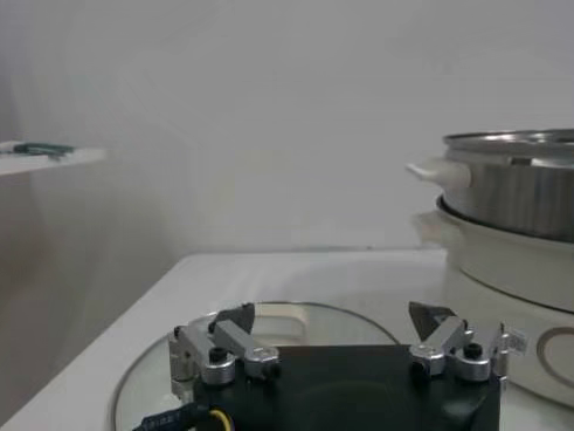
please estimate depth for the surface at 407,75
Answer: 0.647 meters
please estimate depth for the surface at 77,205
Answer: 0.777 meters
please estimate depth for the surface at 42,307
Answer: 0.843 meters
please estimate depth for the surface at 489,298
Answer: 0.326 meters
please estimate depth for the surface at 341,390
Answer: 0.145 meters
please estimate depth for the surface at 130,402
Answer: 0.354 meters
